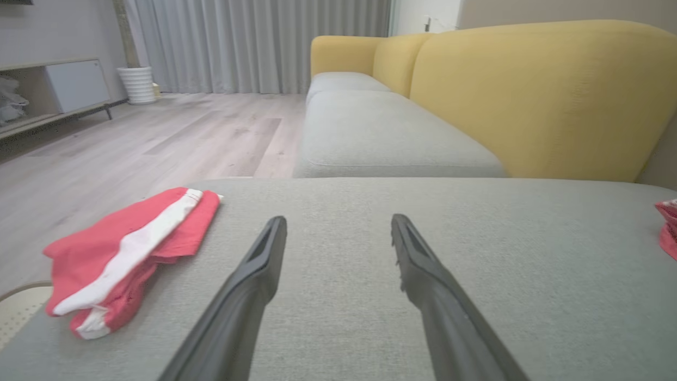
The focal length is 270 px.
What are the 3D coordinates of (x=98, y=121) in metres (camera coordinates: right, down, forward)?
(-2.056, -0.594, 2.209)

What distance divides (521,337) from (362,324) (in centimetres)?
13.7

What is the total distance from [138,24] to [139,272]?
13.560 ft

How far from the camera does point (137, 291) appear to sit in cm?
24.0

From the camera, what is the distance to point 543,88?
0.64m

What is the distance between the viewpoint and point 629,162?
0.63 meters

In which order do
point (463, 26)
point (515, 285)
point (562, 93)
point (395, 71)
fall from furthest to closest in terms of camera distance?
point (395, 71)
point (463, 26)
point (562, 93)
point (515, 285)

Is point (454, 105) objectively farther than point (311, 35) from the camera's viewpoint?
No

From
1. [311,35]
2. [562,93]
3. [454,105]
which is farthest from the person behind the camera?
[311,35]

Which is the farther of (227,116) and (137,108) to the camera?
(137,108)

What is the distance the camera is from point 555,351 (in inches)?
8.21

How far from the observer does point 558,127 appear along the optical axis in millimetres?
612

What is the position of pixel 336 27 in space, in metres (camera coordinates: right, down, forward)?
(-0.024, -2.040, 3.364)

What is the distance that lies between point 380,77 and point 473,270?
232.0cm

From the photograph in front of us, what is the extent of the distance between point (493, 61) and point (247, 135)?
5.283ft

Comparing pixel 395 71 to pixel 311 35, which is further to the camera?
pixel 311 35

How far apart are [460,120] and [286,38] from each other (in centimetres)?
308.7

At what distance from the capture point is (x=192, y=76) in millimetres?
3488

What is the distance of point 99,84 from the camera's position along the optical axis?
6.831ft

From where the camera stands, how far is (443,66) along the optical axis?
117.9 cm

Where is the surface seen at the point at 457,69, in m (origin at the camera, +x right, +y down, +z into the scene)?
(0.471, -0.481, 1.063)

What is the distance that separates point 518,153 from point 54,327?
927 mm

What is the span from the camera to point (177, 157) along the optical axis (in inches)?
60.75
